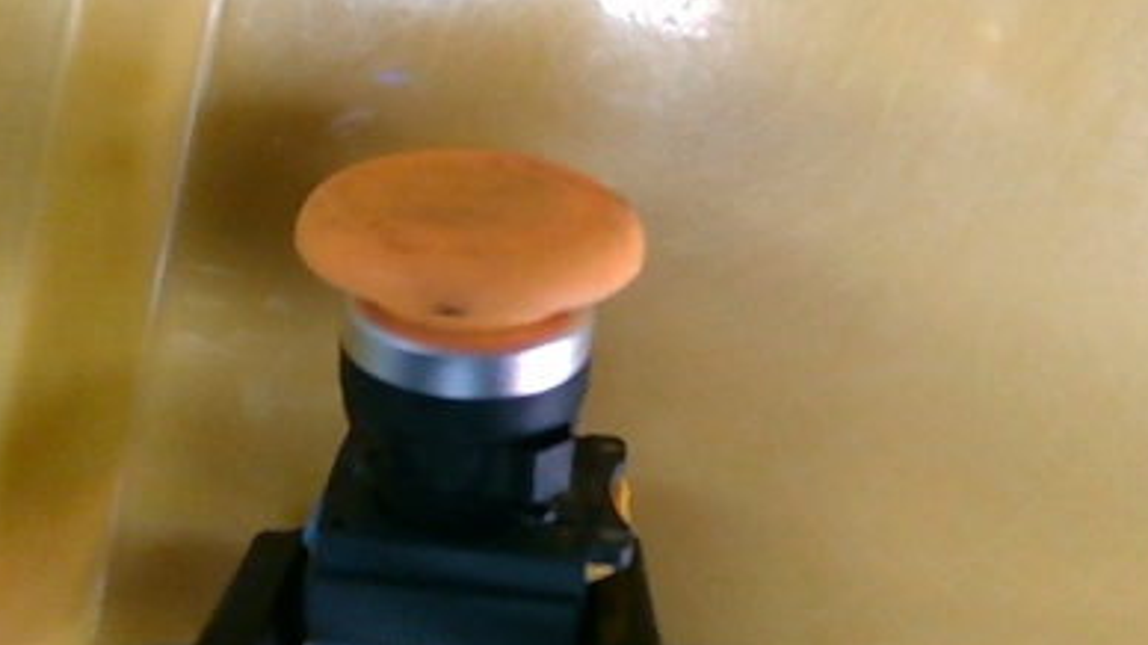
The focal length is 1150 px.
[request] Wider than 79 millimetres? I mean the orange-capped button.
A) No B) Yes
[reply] A
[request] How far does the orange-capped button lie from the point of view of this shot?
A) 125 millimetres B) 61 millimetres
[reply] A
